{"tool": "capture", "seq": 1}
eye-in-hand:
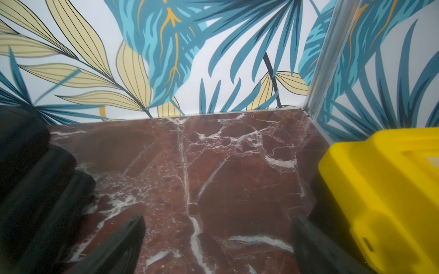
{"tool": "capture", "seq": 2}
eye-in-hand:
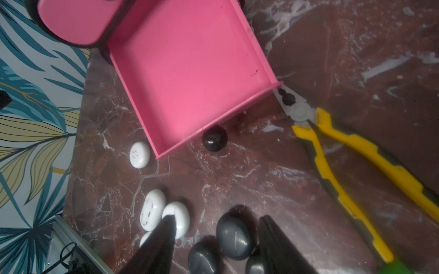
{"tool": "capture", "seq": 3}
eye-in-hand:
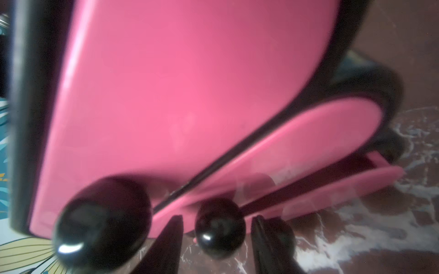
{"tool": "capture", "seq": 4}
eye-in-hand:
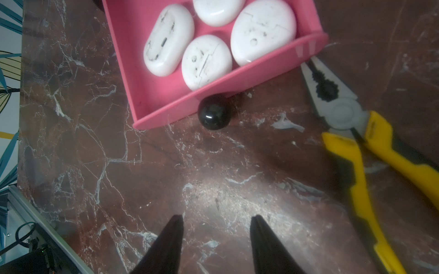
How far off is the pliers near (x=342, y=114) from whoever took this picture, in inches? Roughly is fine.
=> 4 in
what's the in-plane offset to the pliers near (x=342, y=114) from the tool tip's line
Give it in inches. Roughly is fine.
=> 3 in to the right, then 2 in up
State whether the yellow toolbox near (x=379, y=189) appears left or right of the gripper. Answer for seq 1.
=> right
